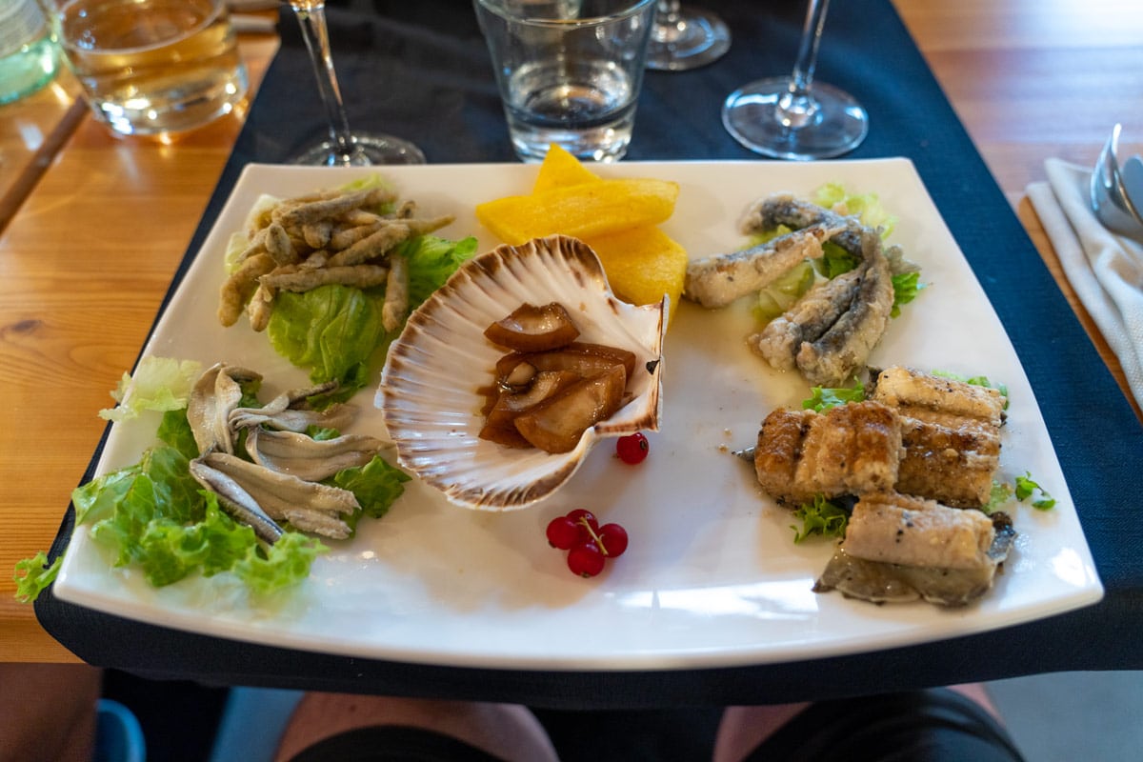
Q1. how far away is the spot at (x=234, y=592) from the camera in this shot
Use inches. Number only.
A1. 12.2

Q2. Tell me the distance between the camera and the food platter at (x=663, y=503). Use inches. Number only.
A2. 13.4

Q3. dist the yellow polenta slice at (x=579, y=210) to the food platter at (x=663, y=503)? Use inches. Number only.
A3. 5.1

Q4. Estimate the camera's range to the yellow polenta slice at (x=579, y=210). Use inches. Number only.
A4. 15.8

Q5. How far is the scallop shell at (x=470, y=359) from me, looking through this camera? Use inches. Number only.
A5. 14.7

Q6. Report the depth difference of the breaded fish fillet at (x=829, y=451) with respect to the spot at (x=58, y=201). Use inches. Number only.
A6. -6.5

